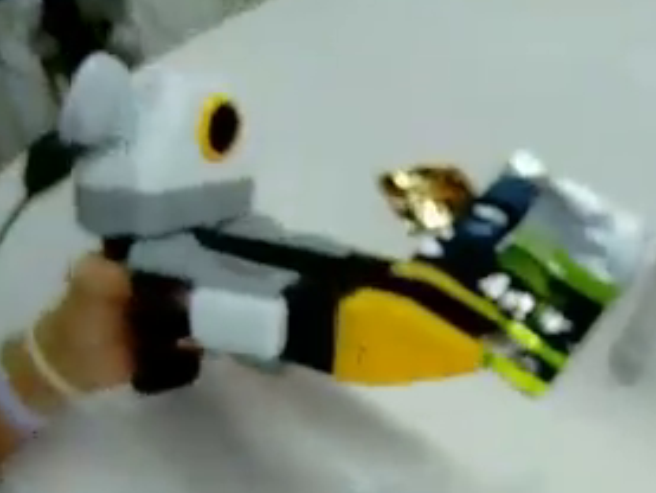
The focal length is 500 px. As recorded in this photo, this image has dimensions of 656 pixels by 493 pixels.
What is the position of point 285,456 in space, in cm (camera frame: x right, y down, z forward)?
(-2.7, 11.4, 26.3)

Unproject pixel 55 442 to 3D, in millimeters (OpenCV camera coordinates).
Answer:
(-194, 121, 290)

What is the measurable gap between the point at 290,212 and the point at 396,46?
0.847ft

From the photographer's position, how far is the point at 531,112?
419 millimetres

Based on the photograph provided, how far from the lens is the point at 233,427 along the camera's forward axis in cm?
27.8

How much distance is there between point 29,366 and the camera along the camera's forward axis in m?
0.228

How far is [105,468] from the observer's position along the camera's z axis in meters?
0.274

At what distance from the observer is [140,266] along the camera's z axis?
0.190 metres

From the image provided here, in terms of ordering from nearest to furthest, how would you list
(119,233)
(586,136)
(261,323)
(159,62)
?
(261,323) < (119,233) < (586,136) < (159,62)

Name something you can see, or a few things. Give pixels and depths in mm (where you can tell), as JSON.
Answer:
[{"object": "green-and-black sachet", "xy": [557, 278]}, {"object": "gold packet", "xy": [432, 195], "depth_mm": 366}]

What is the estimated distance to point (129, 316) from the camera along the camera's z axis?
200 mm

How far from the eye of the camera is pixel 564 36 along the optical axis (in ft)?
1.680

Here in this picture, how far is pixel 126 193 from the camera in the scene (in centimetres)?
19.5

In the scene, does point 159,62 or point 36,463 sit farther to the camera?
point 159,62

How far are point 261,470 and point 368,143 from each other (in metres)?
0.270

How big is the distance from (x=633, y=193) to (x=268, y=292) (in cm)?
31.9

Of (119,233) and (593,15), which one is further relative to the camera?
(593,15)

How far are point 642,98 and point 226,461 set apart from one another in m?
0.491
